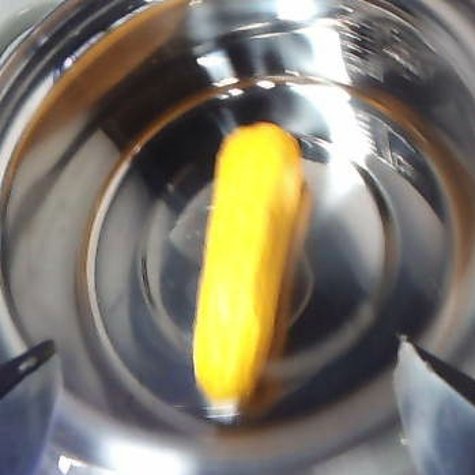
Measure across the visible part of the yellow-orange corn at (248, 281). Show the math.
Actual span ~ 13.8 cm
Edge pixels: (228, 418), (272, 123)
Span in pixels = sqrt((272 - 228)**2 + (418 - 123)**2) = 298 px
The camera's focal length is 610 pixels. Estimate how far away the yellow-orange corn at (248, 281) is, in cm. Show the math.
Depth = focal length * actual span / span in pixels = 610 * 13.8 / 298 = 28.2 cm
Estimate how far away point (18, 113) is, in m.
0.26
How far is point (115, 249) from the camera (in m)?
0.33
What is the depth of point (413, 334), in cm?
29.1
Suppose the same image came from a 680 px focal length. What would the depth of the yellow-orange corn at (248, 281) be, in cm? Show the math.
Depth = focal length * actual span / span in pixels = 680 * 13.8 / 298 = 31.5 cm
